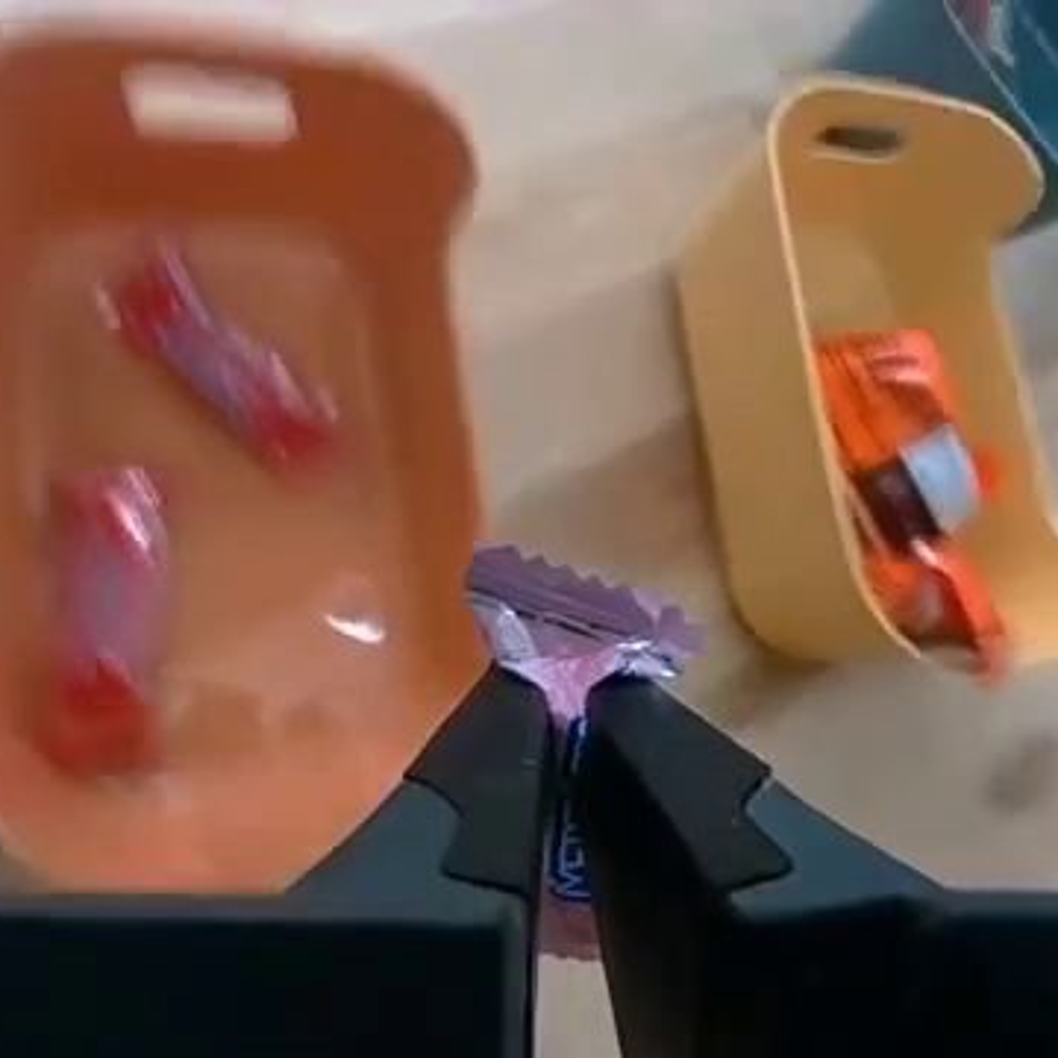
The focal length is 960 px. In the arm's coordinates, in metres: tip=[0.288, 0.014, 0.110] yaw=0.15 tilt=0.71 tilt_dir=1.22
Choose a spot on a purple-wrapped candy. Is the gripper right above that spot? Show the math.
Purple-wrapped candy: at (568, 624)
Going straight down, the gripper lands at: (321, 747)
Offset right in the picture ~ -0.002 m
Offset up in the picture ~ 0.008 m
Picture right, in the arm's axes = (cos(yaw), sin(yaw)) = (cos(0.15), sin(0.15)) = (0.989, 0.149)
Picture up, in the arm's axes = (-sin(yaw), cos(yaw)) = (-0.149, 0.989)
Move = offset right * picture right + offset up * picture up = -0.002 * (0.989, 0.149) + 0.008 * (-0.149, 0.989) = (-0.003, 0.008) m
Goal = tip + move = (0.288, 0.014) + (-0.003, 0.008) = (0.285, 0.022) m
Length of the move = sqrt((-0.003)**2 + 0.008**2) = 0.009 m
Lined up (within 0.02 m)? 0.009 < 0.02, so yes
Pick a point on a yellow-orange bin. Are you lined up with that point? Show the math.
Yellow-orange bin: at (891, 383)
Going straight down, the gripper lands at: (321, 747)
Offset right in the picture ~ 0.151 m
Offset up in the picture ~ 0.101 m
Picture right, in the arm's axes = (cos(yaw), sin(yaw)) = (cos(0.15), sin(0.15)) = (0.989, 0.149)
Picture up, in the arm's axes = (-sin(yaw), cos(yaw)) = (-0.149, 0.989)
Move = offset right * picture right + offset up * picture up = 0.151 * (0.989, 0.149) + 0.101 * (-0.149, 0.989) = (0.134, 0.122) m
Goal = tip + move = (0.288, 0.014) + (0.134, 0.122) = (0.422, 0.136) m
Length of the move = sqrt(0.134**2 + 0.122**2) = 0.181 m
Lined up (within 0.02 m)? 0.181 >= 0.02, so no
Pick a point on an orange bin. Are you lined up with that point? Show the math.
Orange bin: at (195, 442)
Going straight down, the gripper lands at: (321, 747)
Offset right in the picture ~ -0.033 m
Offset up in the picture ~ 0.070 m
Picture right, in the arm's axes = (cos(yaw), sin(yaw)) = (cos(0.15), sin(0.15)) = (0.989, 0.149)
Picture up, in the arm's axes = (-sin(yaw), cos(yaw)) = (-0.149, 0.989)
Move = offset right * picture right + offset up * picture up = -0.033 * (0.989, 0.149) + 0.070 * (-0.149, 0.989) = (-0.043, 0.064) m
Goal = tip + move = (0.288, 0.014) + (-0.043, 0.064) = (0.245, 0.078) m
Length of the move = sqrt((-0.043)**2 + 0.064**2) = 0.077 m
Lined up (within 0.02 m)? 0.077 >= 0.02, so no
